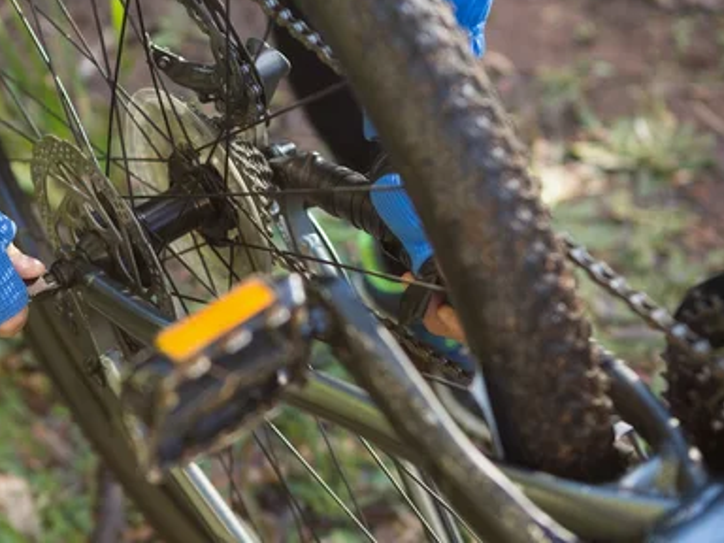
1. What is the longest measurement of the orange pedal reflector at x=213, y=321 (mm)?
54 millimetres
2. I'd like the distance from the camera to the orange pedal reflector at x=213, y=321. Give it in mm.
802 millimetres
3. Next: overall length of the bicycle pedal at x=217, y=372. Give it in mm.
100 millimetres
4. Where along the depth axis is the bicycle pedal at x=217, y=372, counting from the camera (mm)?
806 millimetres
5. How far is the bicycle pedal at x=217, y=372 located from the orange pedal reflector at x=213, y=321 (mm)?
23 millimetres
